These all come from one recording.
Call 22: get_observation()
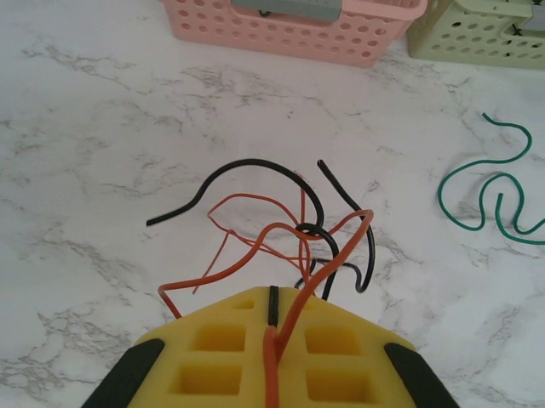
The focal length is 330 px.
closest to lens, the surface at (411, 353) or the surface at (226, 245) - The surface at (411, 353).
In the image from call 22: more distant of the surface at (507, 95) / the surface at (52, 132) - The surface at (507, 95).
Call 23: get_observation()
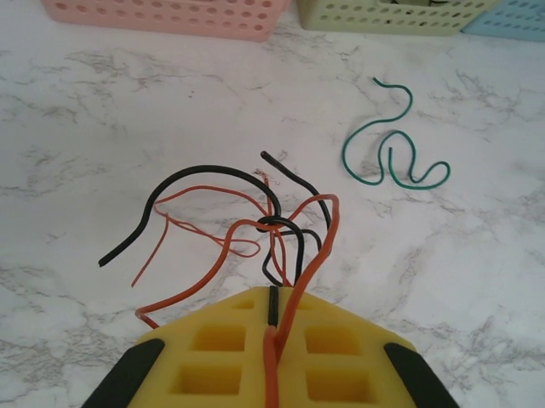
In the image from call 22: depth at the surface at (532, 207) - 0.308 m.
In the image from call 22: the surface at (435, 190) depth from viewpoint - 0.302 m.
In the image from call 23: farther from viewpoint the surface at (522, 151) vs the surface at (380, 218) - The surface at (522, 151).
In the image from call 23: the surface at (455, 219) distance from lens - 0.342 m.
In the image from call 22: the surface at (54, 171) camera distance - 0.273 m.
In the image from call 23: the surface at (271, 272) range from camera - 0.285 m.
